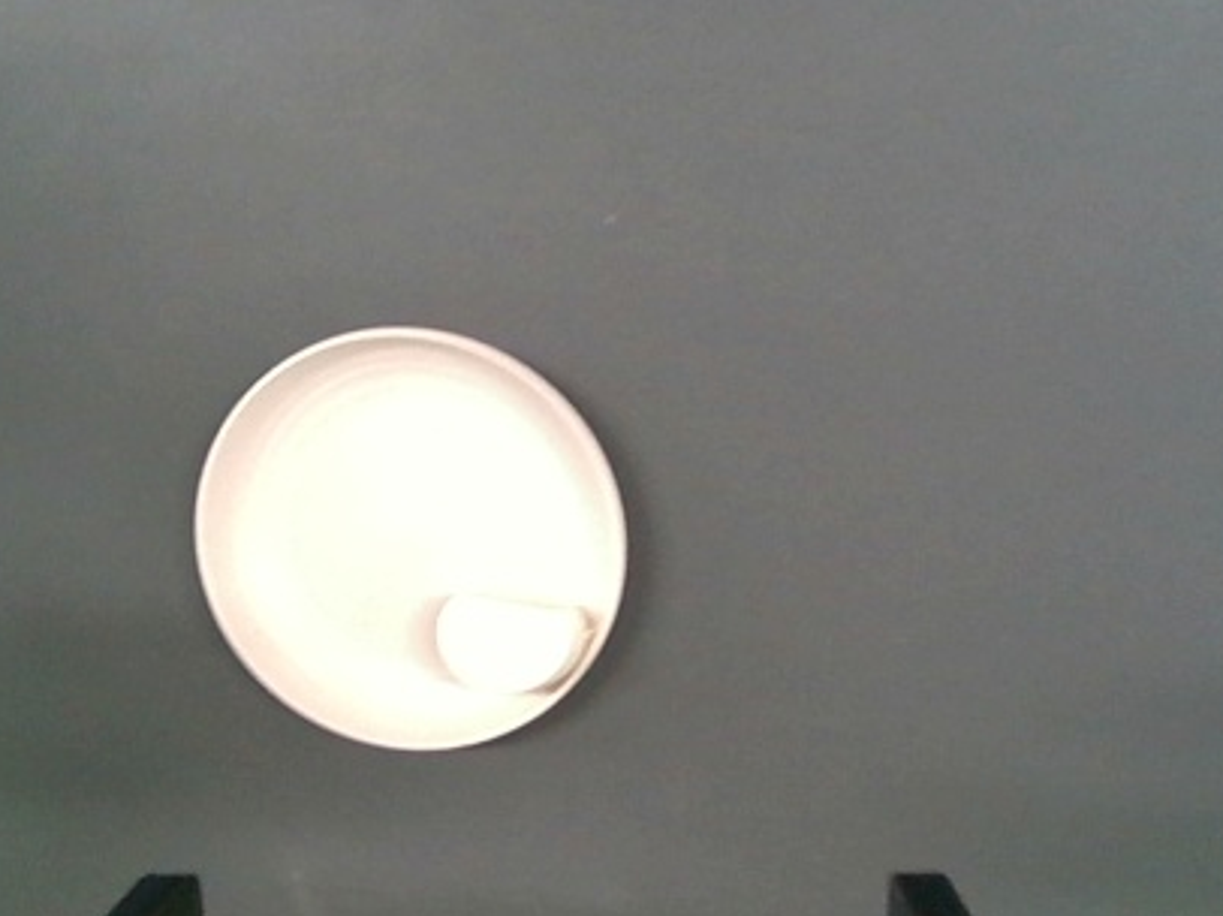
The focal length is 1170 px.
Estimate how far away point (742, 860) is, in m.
0.577
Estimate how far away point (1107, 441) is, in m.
0.518
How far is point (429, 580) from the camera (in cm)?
55.2
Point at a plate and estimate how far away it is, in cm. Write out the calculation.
Position in the image: (408, 528)
Opposite edges: (197, 539), (625, 539)
Size in the image = 625 - 197 = 428 px
True size ≈ 19.6 cm
Distance = focal length * true size / size in the image = 1170 * 19.6 / 428 = 53.6 cm
